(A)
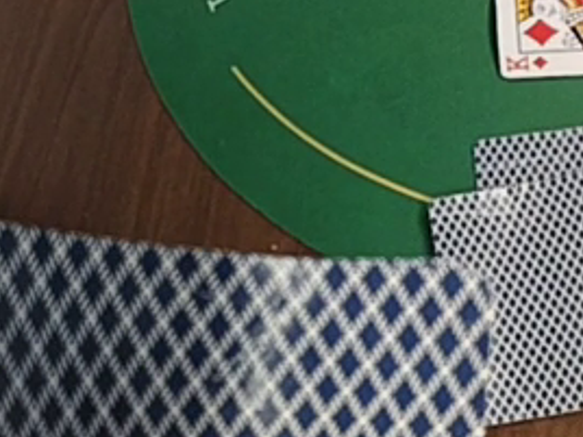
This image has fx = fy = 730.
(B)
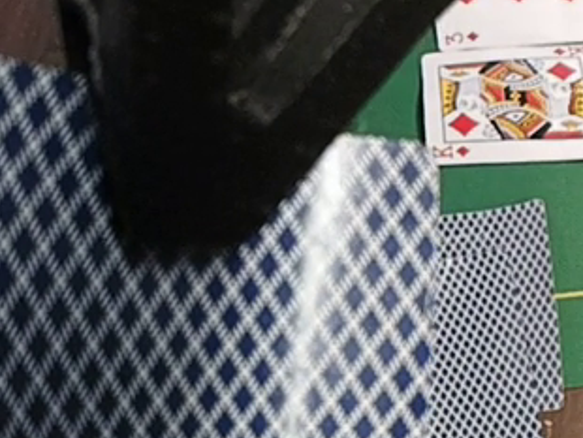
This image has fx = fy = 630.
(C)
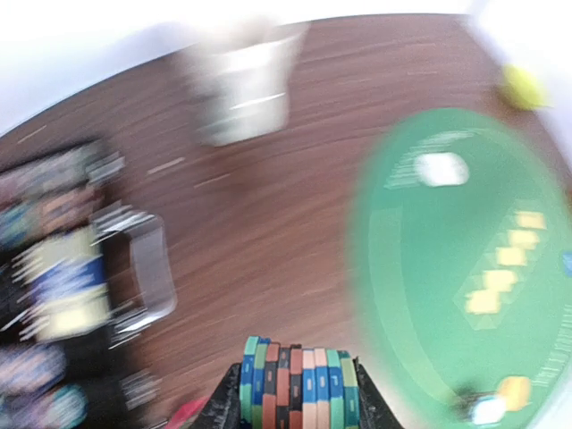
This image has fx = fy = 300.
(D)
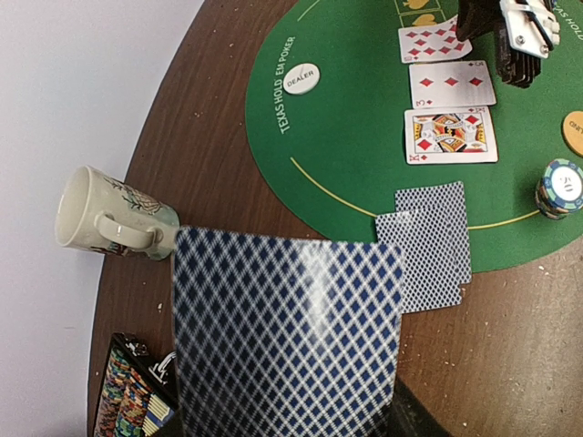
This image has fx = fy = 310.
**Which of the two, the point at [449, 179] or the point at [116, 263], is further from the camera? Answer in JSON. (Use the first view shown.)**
{"estimate": "point at [449, 179]"}

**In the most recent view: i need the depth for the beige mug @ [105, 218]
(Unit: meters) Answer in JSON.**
{"estimate_m": 0.244}

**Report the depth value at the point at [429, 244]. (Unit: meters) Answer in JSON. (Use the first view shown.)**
{"estimate_m": 0.274}

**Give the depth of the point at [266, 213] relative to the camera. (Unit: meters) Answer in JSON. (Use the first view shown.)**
{"estimate_m": 0.305}

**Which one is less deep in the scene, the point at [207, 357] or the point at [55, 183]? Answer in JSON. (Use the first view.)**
{"estimate": "point at [207, 357]"}

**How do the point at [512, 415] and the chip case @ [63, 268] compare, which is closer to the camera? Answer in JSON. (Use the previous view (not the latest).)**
{"estimate": "chip case @ [63, 268]"}

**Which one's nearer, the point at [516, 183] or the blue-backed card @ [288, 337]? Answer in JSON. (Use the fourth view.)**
{"estimate": "blue-backed card @ [288, 337]"}

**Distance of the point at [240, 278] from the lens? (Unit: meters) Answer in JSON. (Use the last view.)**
{"estimate_m": 0.067}

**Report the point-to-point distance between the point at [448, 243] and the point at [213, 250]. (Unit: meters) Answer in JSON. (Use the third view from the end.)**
{"estimate_m": 0.214}

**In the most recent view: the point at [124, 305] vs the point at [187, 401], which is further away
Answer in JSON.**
{"estimate": "point at [124, 305]"}

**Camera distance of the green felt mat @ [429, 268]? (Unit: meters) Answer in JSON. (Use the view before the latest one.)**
{"estimate_m": 0.317}

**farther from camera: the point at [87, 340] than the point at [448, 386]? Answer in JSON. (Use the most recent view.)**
{"estimate": true}

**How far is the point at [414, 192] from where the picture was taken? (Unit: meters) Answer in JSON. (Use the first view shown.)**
{"estimate_m": 0.282}

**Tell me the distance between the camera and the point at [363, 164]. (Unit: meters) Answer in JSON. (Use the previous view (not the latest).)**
{"estimate_m": 0.345}

